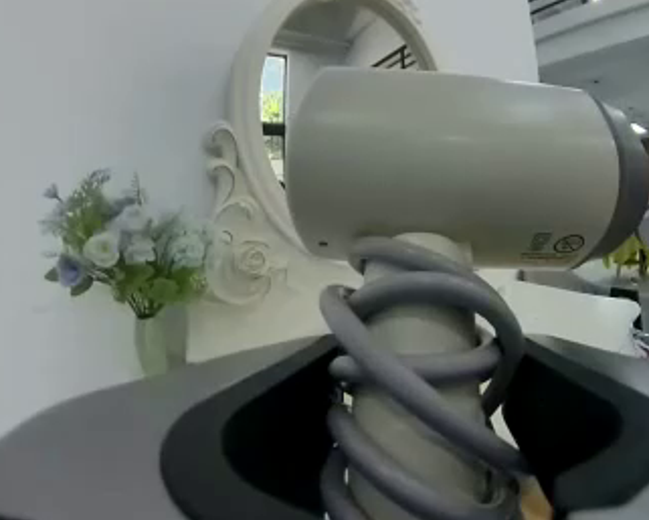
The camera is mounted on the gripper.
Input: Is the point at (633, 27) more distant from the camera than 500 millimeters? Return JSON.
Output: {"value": true}
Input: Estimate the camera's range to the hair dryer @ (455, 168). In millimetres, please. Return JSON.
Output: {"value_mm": 70}
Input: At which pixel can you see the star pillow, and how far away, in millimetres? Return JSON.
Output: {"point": null, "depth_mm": null}
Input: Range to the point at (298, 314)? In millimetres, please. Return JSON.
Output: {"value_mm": 587}
